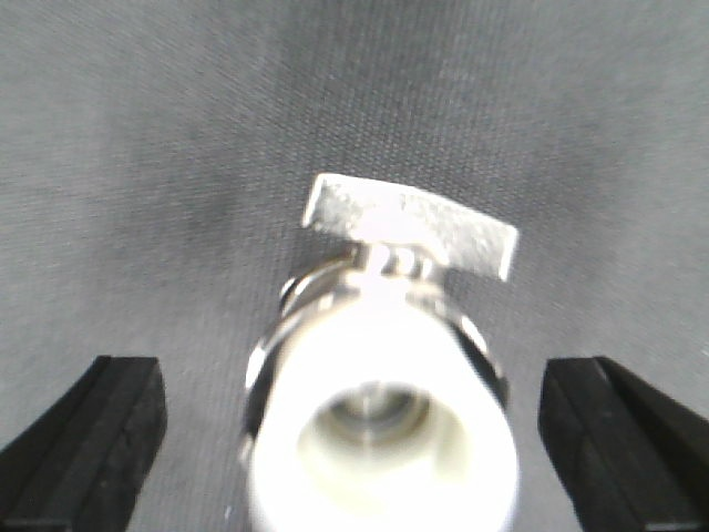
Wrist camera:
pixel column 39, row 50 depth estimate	17.3 cm
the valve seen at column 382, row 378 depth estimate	9.6 cm
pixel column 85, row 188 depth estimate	17.8 cm
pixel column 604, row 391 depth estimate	9.8 cm
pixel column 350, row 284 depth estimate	12.8 cm
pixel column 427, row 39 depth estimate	17.0 cm
